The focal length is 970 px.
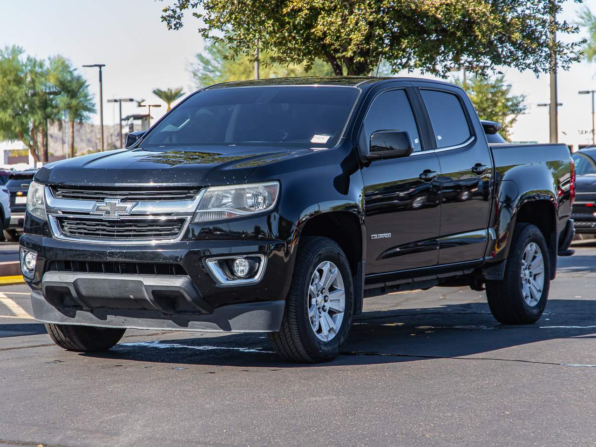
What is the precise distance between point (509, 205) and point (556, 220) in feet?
3.16

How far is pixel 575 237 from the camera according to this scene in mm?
20578

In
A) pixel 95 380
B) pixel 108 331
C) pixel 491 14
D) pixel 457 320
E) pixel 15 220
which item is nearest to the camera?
pixel 95 380

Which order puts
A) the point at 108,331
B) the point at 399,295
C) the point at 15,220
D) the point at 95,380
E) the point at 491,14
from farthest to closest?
the point at 15,220, the point at 491,14, the point at 399,295, the point at 108,331, the point at 95,380

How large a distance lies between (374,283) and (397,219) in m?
0.50

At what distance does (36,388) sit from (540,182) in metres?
4.99

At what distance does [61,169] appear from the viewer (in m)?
6.36

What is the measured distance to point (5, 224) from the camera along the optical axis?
2123 centimetres

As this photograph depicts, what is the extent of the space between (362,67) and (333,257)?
9893mm

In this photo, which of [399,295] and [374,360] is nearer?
[374,360]

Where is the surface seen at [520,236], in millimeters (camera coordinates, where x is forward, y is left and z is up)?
(8555, -1974, -118)

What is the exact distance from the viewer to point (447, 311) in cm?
978

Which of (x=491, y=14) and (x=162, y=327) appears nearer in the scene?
(x=162, y=327)

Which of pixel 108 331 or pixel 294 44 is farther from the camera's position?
pixel 294 44

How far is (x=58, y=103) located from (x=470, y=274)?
2750 inches

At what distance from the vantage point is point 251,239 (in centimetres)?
588

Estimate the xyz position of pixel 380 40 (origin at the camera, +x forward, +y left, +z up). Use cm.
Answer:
(1506, -128, 286)

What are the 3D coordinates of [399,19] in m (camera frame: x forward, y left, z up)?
(14.84, -1.56, 3.13)

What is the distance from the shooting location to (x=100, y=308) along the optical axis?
20.3 feet

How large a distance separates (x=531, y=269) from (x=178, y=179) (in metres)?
4.15

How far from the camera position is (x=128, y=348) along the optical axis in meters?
7.34

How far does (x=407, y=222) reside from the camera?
23.4ft

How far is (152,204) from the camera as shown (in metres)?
5.93
